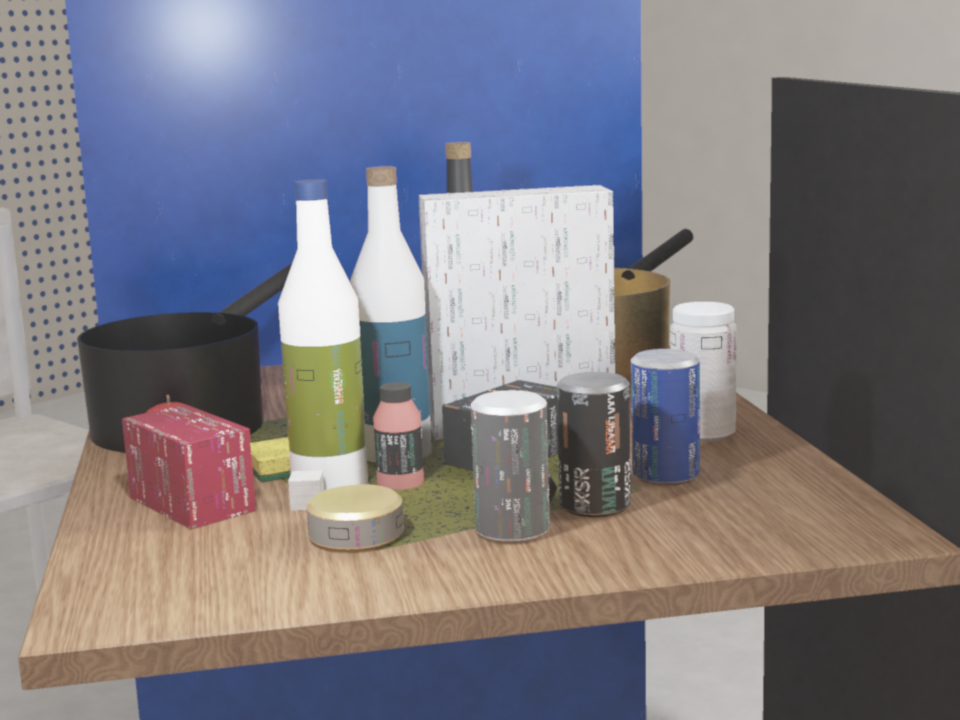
Question: Which is at less depth: the can at [355, 518] or the surface at [443, 467]?
Options: the can at [355, 518] | the surface at [443, 467]
Answer: the can at [355, 518]

Question: Between the surface at [337, 405] and the surface at [739, 341], which is further from where the shot was taken?
Options: the surface at [739, 341] | the surface at [337, 405]
Answer: the surface at [739, 341]

Question: I'm wondering how far the pot at [175, 372] is from the can at [355, 518].
Options: 1.3 meters | 0.7 meters | 0.4 meters | 2.4 meters
Answer: 0.4 meters

Question: I want to know how far the bottle at [322, 352] is from the camera.
Options: 2.4 meters | 4.5 meters | 1.3 meters
Answer: 1.3 meters

Question: What's the spatial distance between the bottle at [322, 352] and the surface at [443, 467]?
Options: 0.3 meters | 0.2 meters
Answer: 0.2 meters

Question: How far away does the pot at [175, 372] sit from the point where this was shot?
Options: 1.5 meters | 1.0 meters | 0.5 meters | 0.7 meters
Answer: 1.5 meters

Question: Given 0.9 meters, is the surface at [538, 371] nearer the camera than that?
Options: Yes | No
Answer: No

Question: closer one? the surface at [658, 464] / the surface at [842, 250]
Options: the surface at [658, 464] | the surface at [842, 250]
Answer: the surface at [658, 464]

